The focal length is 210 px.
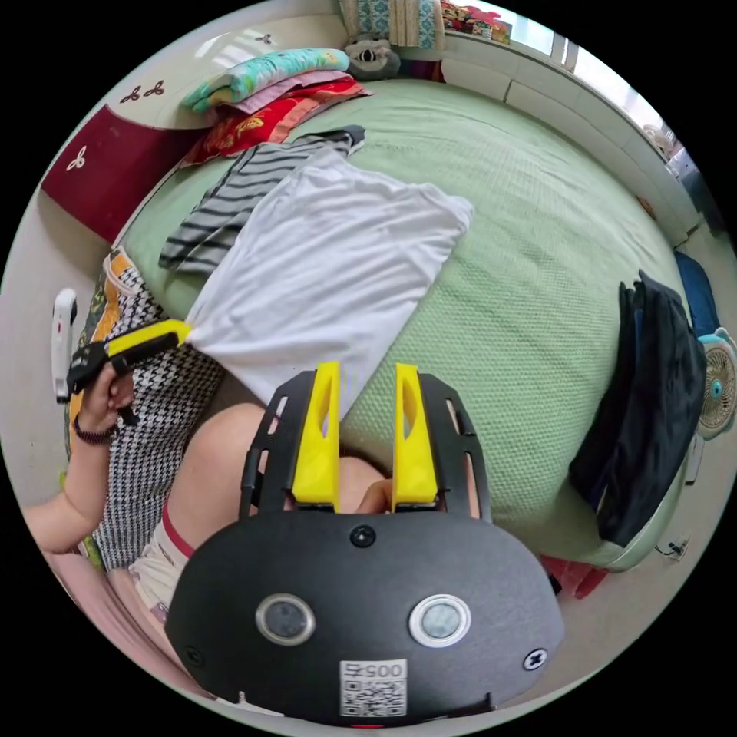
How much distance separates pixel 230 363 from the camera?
0.854ft

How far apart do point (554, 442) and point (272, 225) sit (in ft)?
1.480

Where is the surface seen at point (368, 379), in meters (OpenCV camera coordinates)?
(-0.002, 0.006, 0.224)

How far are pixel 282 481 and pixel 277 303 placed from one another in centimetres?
23.5

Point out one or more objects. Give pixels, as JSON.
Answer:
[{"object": "small fan", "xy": [718, 384]}]

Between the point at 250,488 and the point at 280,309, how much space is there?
22.8cm

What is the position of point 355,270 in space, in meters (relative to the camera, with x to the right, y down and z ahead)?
(-0.018, -0.124, 0.240)

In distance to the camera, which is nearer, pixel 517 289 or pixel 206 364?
pixel 517 289

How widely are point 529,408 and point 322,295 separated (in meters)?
0.272

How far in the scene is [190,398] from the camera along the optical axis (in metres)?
0.568

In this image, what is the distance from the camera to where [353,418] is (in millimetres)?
226

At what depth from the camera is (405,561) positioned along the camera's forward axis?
0.130 feet

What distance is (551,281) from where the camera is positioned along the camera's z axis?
0.707 ft

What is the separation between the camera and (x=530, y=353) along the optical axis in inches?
8.24

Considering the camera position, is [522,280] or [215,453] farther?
[522,280]

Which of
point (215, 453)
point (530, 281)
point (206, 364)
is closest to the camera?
point (215, 453)

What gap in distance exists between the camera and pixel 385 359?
0.729 ft

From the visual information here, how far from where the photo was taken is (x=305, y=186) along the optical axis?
0.228 m
